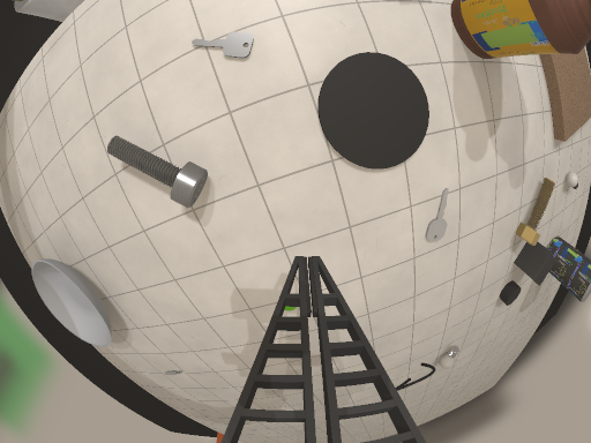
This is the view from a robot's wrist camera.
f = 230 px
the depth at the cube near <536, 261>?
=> 19.5 cm
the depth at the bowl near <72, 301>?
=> 21.4 cm
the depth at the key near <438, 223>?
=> 19.1 cm
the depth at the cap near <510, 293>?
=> 23.8 cm
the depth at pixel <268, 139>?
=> 15.7 cm
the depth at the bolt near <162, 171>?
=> 14.0 cm
